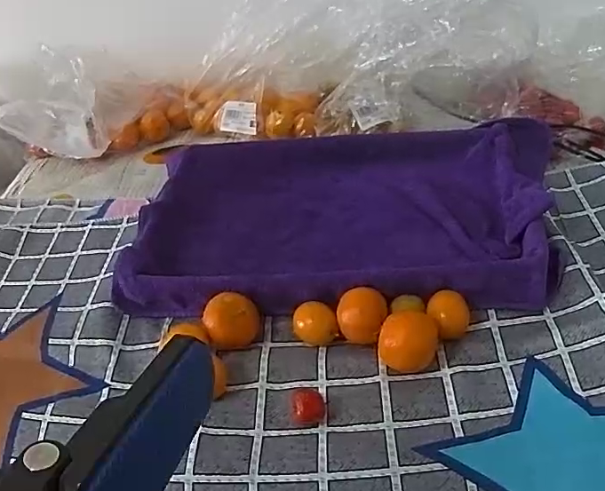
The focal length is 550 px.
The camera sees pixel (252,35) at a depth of 61 cm.
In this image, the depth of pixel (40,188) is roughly 62 cm.
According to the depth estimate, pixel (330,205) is 52 cm from the camera.
